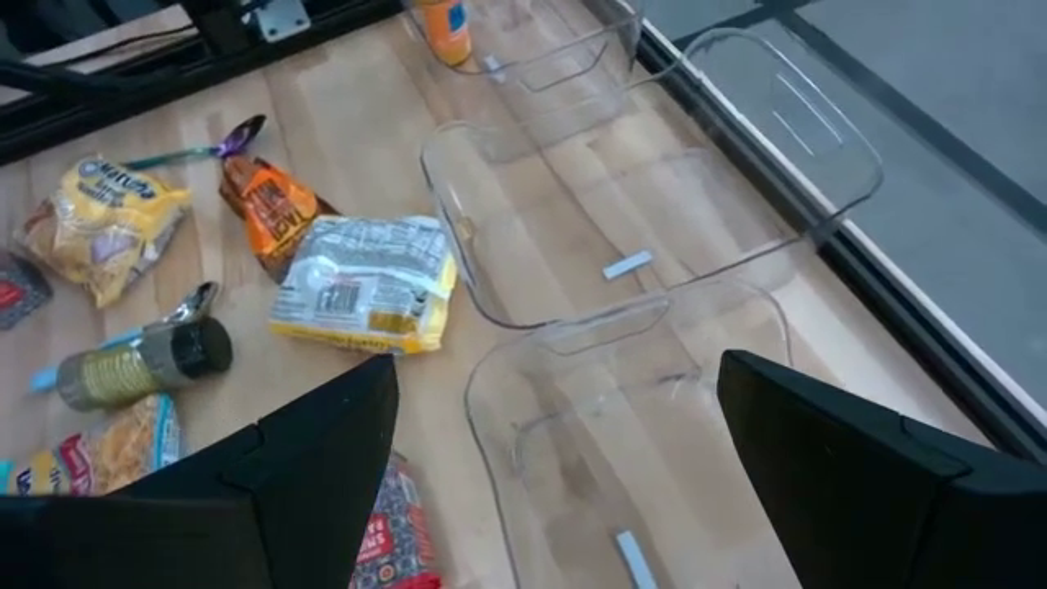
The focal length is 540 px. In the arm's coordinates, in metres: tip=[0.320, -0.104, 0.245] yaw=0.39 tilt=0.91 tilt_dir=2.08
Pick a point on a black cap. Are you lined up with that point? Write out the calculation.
Black cap: at (202, 344)
Going straight down, the gripper lands at: (603, 535)
Gap right in the picture ~ -0.275 m
Gap up in the picture ~ 0.123 m
Picture right, in the arm's axes = (cos(yaw), sin(yaw)) = (cos(0.39), sin(0.39)) = (0.925, 0.380)
Picture up, in the arm's axes = (-sin(yaw), cos(yaw)) = (-0.380, 0.925)
Move = gap right * picture right + gap up * picture up = -0.275 * (0.925, 0.380) + 0.123 * (-0.380, 0.925) = (-0.301, 0.009) m
Target = tip + move = (0.320, -0.104) + (-0.301, 0.009) = (0.019, -0.095) m
Length of the move = sqrt((-0.301)**2 + 0.009**2) = 0.301 m
Lined up (within 0.02 m)? 0.301 >= 0.02, so no
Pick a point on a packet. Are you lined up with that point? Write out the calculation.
Packet: at (365, 288)
Going straight down, the gripper lands at: (603, 535)
Gap right in the picture ~ -0.156 m
Gap up in the picture ~ 0.158 m
Picture right, in the arm's axes = (cos(yaw), sin(yaw)) = (cos(0.39), sin(0.39)) = (0.925, 0.380)
Picture up, in the arm's axes = (-sin(yaw), cos(yaw)) = (-0.380, 0.925)
Move = gap right * picture right + gap up * picture up = -0.156 * (0.925, 0.380) + 0.158 * (-0.380, 0.925) = (-0.204, 0.087) m
Target = tip + move = (0.320, -0.104) + (-0.204, 0.087) = (0.116, -0.017) m
Length of the move = sqrt((-0.204)**2 + 0.087**2) = 0.222 m
Lined up (within 0.02 m)? 0.222 >= 0.02, so no
